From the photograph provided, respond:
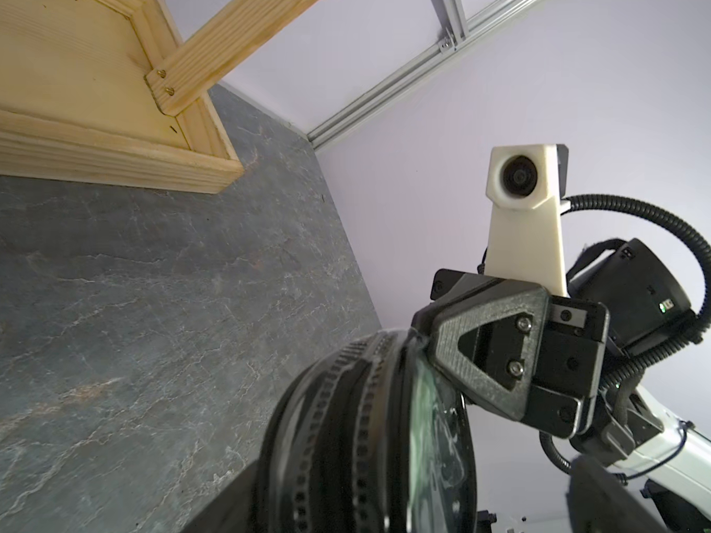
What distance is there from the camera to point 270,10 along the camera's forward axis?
39.2cm

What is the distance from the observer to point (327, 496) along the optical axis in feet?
0.236

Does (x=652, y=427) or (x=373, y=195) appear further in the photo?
(x=373, y=195)

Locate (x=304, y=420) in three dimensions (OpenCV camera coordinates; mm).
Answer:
(-11, 32, 81)

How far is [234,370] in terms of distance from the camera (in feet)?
1.316

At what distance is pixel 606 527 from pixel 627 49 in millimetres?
839

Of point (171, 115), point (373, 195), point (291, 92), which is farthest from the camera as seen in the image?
point (373, 195)

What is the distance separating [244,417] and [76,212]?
0.227 m

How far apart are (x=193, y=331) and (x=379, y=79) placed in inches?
25.53

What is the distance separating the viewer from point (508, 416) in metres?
0.134

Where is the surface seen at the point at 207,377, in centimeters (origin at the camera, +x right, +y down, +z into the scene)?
(-14.0, 10.2, 37.2)

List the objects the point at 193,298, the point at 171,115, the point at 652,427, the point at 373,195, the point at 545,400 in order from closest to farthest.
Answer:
1. the point at 545,400
2. the point at 652,427
3. the point at 193,298
4. the point at 171,115
5. the point at 373,195

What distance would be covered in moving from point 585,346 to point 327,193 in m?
0.695

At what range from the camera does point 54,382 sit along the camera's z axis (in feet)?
0.911

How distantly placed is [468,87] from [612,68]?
10.96 inches

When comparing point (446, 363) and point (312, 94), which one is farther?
point (312, 94)

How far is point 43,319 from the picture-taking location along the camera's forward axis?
11.37 inches

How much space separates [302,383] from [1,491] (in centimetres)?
25.6

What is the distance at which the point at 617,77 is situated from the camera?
613mm

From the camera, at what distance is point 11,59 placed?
1.151 ft

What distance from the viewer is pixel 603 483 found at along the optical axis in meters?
0.071

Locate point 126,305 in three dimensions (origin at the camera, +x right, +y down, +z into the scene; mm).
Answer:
(-192, 33, 340)
